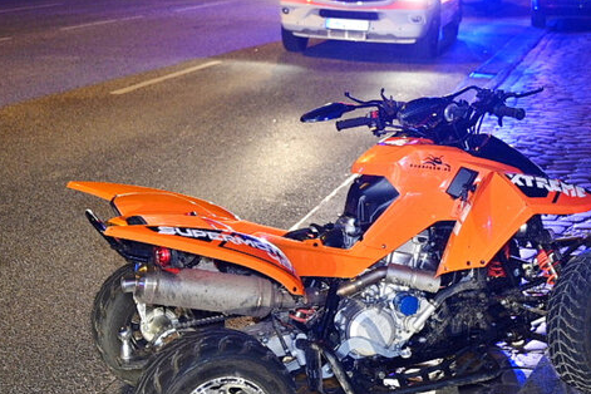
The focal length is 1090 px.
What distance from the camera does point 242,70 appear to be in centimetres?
1528

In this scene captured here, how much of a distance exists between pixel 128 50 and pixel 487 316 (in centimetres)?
1336

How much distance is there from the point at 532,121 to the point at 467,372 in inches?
298

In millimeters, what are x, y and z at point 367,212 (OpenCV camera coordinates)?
(303, 66, 4608)

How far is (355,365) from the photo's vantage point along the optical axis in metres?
4.38

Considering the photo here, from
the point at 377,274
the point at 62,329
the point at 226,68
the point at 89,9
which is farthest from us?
the point at 89,9

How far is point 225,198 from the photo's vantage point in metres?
8.26

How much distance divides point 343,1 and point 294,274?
42.1ft

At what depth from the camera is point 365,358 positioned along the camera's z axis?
4.44m

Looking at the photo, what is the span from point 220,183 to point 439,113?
170 inches

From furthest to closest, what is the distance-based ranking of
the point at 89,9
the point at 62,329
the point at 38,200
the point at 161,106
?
the point at 89,9 > the point at 161,106 > the point at 38,200 > the point at 62,329

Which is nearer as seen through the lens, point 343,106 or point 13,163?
point 343,106

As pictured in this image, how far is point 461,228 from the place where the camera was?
4433mm

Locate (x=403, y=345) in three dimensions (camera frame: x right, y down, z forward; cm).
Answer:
(44, 60, 447)

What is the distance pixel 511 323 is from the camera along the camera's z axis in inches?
182

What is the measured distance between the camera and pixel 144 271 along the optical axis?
4172 millimetres

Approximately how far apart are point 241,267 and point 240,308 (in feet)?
0.56

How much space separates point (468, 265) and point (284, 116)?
298 inches

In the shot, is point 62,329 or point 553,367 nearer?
point 553,367

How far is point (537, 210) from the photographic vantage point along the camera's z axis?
14.8ft

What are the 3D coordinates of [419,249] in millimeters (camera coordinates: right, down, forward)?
(514, 215, 4508)

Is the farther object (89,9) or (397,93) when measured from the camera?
(89,9)

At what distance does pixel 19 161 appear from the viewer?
9537 mm
